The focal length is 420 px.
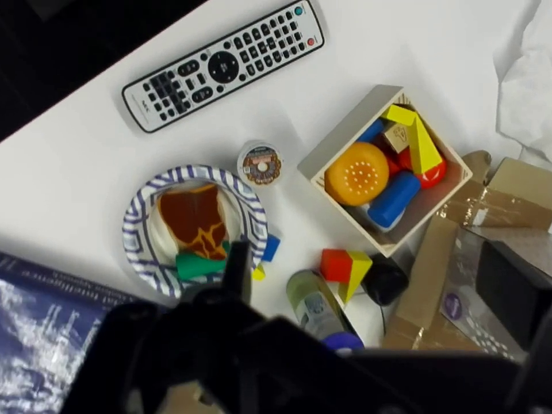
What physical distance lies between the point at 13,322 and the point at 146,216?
0.159m

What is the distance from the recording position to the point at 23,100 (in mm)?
1018

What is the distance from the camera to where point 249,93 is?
17.90 inches

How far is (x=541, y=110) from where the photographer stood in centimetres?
53.1

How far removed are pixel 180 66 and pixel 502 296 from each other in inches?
14.19

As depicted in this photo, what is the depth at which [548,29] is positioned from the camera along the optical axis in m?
0.504

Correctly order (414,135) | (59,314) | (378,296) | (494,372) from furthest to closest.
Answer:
(378,296) > (414,135) > (59,314) > (494,372)

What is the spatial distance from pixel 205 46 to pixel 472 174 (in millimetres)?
319

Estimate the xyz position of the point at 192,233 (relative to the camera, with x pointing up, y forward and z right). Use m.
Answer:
(-0.026, 0.416, -0.082)

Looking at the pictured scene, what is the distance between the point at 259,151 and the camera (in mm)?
428

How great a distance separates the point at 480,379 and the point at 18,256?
1.517ft

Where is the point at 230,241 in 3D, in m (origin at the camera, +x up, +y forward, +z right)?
(-0.035, 0.434, -0.047)

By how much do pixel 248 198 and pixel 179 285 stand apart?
0.114 meters

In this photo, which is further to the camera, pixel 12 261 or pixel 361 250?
pixel 361 250

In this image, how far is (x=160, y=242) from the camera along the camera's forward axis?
0.426 m

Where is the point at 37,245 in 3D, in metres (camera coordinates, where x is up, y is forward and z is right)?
(-0.039, 0.437, -0.244)

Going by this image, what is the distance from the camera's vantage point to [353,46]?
463 millimetres

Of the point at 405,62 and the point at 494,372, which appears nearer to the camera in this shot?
the point at 494,372

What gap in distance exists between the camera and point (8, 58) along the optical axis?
0.986m

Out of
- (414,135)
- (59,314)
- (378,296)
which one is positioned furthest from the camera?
(378,296)

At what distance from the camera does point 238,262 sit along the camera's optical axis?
137 mm

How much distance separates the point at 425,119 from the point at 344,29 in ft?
0.430

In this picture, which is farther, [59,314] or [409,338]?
[409,338]
